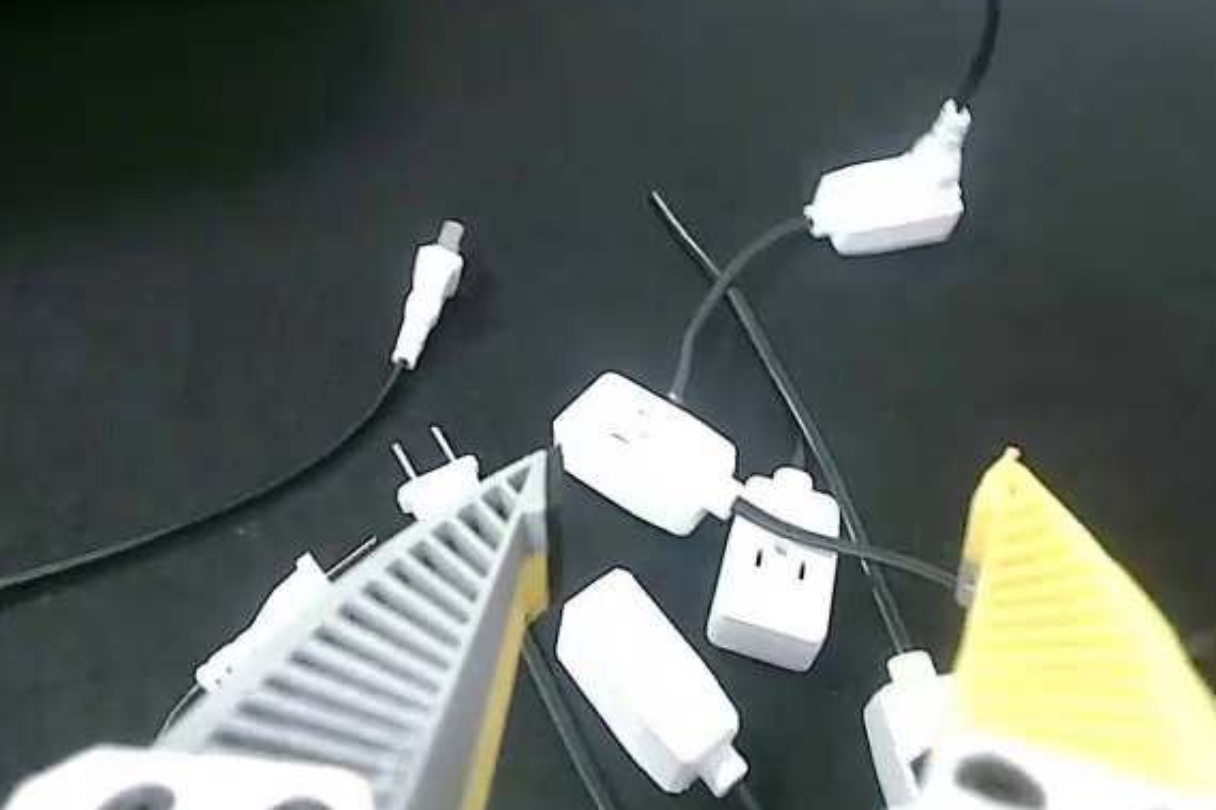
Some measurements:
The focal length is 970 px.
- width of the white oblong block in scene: 0.029 m
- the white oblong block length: 0.056 m
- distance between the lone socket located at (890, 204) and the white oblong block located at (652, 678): 0.196 m
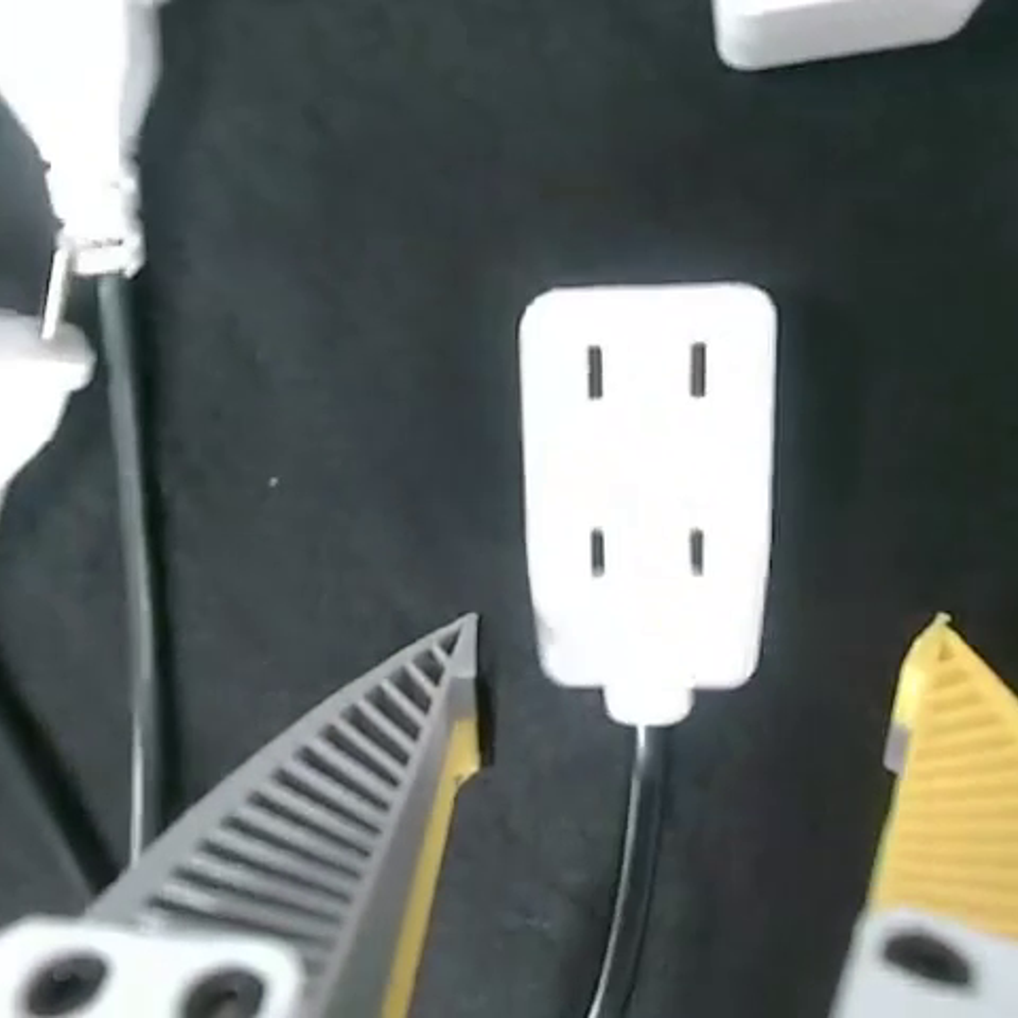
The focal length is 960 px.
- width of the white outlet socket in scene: 0.030 m
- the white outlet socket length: 0.056 m
